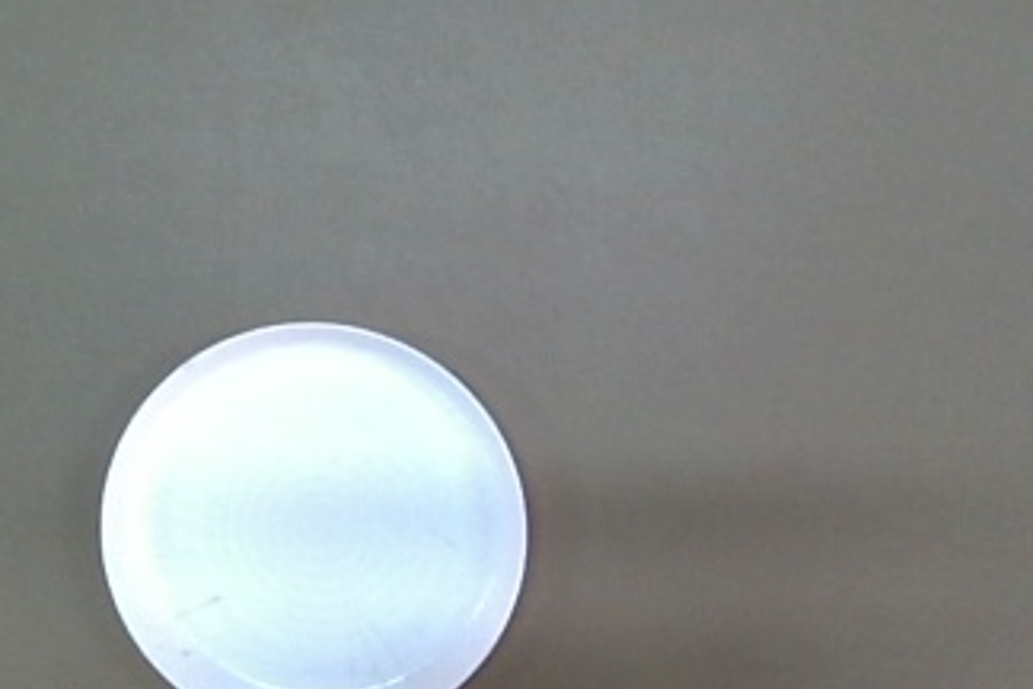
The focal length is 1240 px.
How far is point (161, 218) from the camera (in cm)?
53.8
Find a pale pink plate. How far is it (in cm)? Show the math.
Position in the image: (314, 527)
Endpoints: (100, 531), (527, 531)
Apparent span = 527 - 100 = 427 px
Actual span ≈ 18.7 cm
Depth = focal length · actual span / apparent span = 1240 · 18.7 / 427 = 54.3 cm
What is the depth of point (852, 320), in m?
0.553
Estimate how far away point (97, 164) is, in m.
0.534
